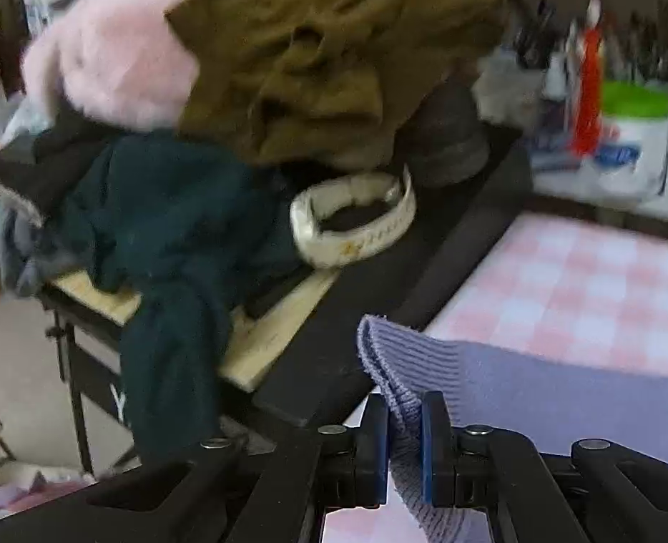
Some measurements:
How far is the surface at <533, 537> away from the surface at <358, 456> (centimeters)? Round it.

4 cm

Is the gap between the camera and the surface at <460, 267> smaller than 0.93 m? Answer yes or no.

Yes

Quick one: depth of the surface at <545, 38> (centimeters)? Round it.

54 cm

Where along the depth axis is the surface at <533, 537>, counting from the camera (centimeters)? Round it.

6 cm

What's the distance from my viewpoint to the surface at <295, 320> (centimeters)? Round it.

35 cm

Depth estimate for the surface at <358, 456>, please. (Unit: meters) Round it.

0.09 m

